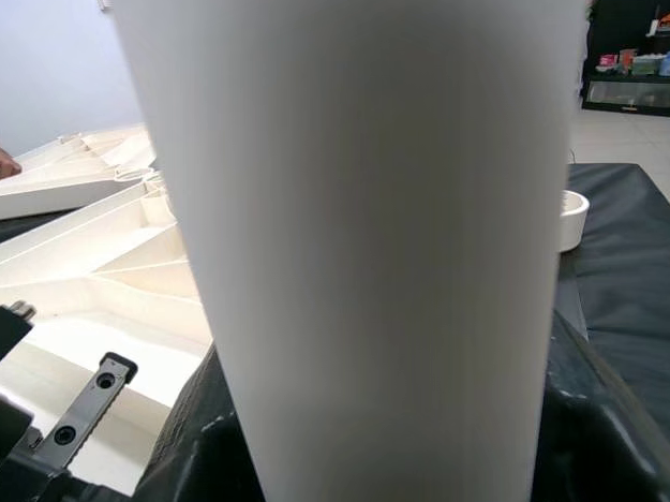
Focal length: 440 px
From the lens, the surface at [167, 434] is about 0.063 meters away.
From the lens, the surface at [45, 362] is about 0.302 meters away.
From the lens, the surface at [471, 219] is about 0.045 meters away.
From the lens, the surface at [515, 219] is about 0.047 meters away.
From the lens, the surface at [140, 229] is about 0.506 meters away.
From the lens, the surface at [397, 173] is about 0.042 meters away.
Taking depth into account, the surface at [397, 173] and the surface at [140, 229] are 0.519 meters apart.
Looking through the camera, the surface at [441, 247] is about 0.046 meters away.
